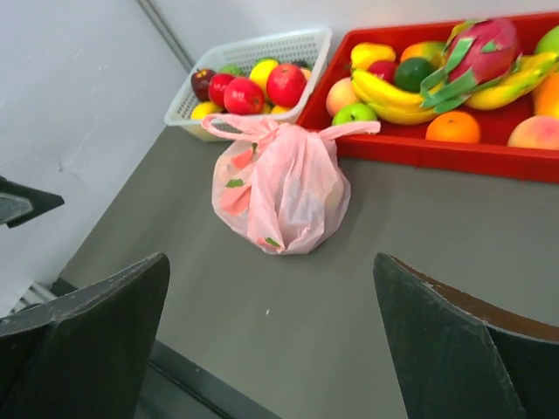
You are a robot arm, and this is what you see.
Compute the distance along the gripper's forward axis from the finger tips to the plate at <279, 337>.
Not found.
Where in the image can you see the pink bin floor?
Not in this picture.
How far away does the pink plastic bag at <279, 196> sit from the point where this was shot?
Approx. 50.3 cm.
